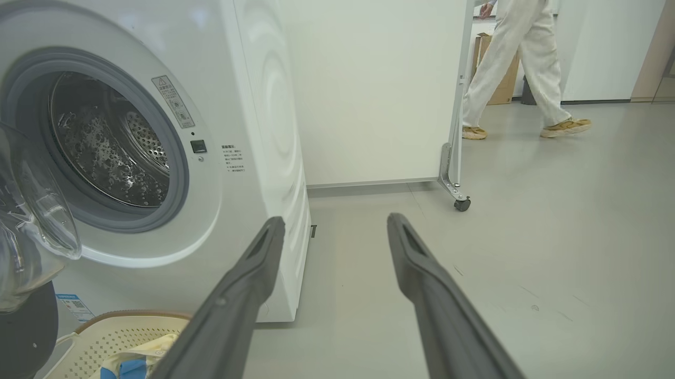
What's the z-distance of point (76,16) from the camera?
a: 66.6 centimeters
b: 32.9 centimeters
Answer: b
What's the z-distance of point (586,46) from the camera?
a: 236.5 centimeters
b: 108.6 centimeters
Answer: a
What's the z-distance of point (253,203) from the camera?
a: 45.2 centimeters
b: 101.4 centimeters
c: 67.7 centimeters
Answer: a
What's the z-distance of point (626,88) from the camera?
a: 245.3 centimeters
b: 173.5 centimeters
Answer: a
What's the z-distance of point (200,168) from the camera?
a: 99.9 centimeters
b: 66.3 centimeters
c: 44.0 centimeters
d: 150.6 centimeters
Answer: c
